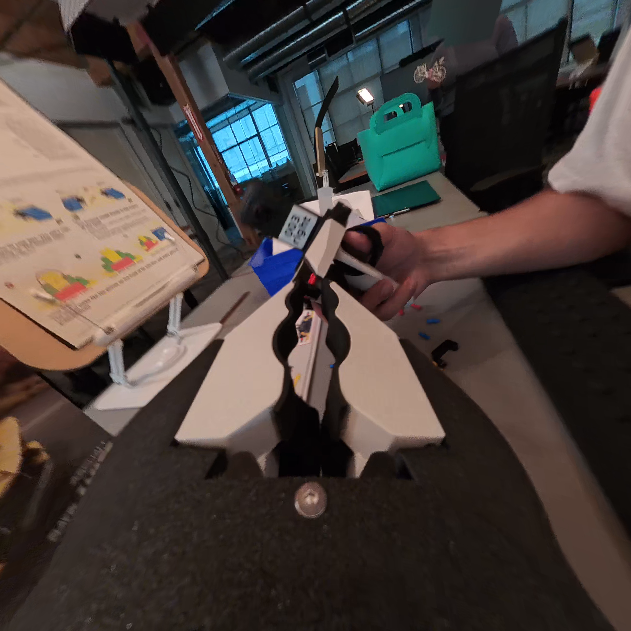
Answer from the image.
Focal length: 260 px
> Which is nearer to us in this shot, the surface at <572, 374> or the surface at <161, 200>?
the surface at <572, 374>
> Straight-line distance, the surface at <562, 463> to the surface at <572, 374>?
about 0.2 feet
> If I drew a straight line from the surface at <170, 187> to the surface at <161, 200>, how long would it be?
about 1.0 feet
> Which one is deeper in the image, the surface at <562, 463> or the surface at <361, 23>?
the surface at <361, 23>
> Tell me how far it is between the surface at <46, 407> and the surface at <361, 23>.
about 23.7 feet
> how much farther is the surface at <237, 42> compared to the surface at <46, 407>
about 13.9 feet
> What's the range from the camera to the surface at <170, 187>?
about 15.6 feet
